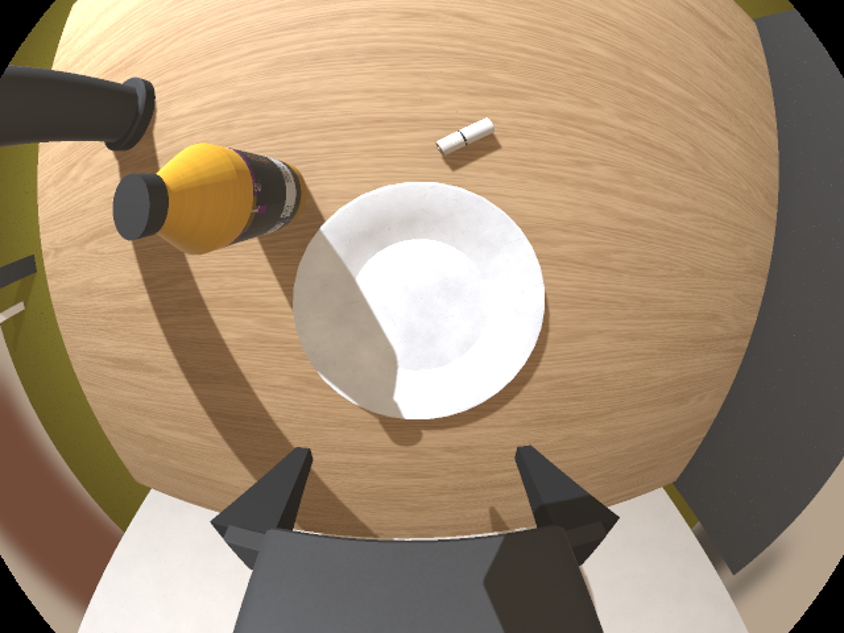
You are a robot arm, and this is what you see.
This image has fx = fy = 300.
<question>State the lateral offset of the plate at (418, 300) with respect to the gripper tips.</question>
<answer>Right 0.5 centimetres</answer>
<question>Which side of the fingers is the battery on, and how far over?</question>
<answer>Right 4.3 centimetres</answer>
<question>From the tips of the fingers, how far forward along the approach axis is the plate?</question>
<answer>Roughly 18.5 centimetres</answer>
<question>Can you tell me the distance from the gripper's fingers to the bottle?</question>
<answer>Roughly 15.0 centimetres</answer>
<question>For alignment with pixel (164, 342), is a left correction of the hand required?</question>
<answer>Yes</answer>
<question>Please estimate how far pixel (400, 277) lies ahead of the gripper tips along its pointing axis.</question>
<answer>Roughly 18.4 centimetres</answer>
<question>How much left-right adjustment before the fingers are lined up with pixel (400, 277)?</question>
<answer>Left 1.1 centimetres</answer>
